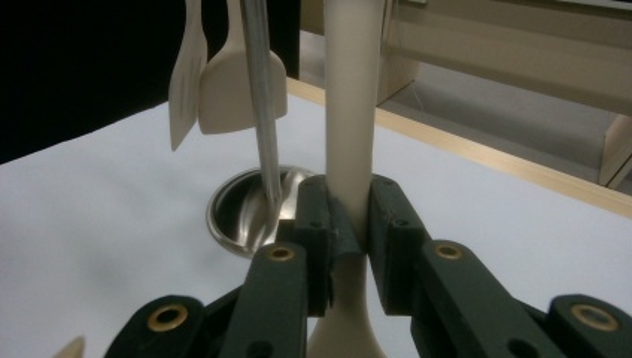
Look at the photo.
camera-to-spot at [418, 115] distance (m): 1.90
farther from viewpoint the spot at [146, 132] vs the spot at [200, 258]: spot at [146, 132]
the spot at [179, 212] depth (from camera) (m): 0.35
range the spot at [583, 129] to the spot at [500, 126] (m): 0.48
